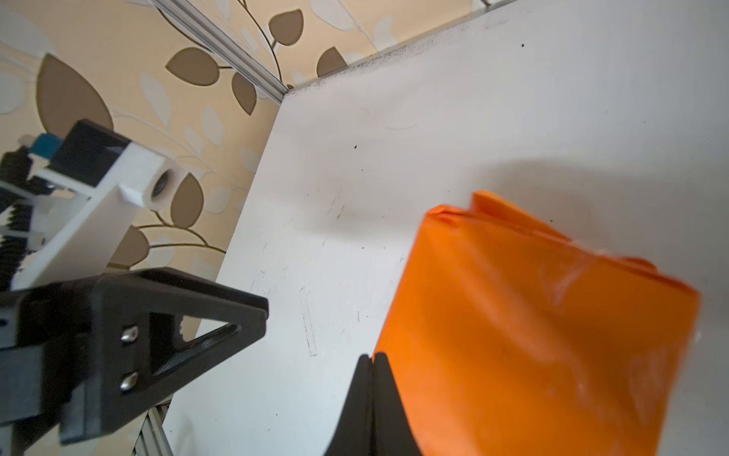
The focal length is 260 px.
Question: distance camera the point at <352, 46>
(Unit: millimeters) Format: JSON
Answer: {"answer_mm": 475}

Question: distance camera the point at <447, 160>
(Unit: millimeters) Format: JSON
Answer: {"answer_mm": 292}

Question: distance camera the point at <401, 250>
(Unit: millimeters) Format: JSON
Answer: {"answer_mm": 290}

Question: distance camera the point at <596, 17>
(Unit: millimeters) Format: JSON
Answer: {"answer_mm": 243}

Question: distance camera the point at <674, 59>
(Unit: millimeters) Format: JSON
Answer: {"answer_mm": 198}

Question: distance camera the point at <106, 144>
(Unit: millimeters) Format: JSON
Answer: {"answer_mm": 142}

